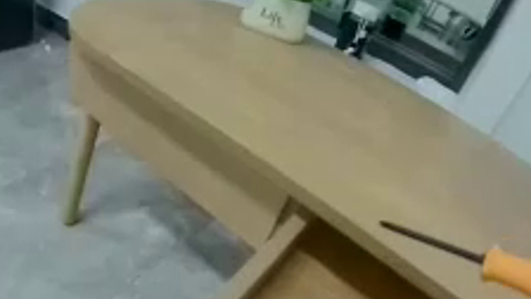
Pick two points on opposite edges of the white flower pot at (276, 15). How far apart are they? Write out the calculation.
Real size ≈ 11.3 cm
Edges: (247, 6), (306, 25)
Size in the image = √((306 − 247)² + (25 − 6)²) = 62 px
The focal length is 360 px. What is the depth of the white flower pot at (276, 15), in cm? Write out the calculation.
Distance from the camera = focal length × real size ÷ size in the image = 360 × 11.3 ÷ 62 = 65.6 cm
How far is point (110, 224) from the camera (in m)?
0.776
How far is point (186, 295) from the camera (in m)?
0.695
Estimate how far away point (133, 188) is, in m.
0.888
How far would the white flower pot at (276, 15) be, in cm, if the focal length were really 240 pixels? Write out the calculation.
Distance from the camera = focal length × real size ÷ size in the image = 240 × 11.3 ÷ 62 = 43.7 cm
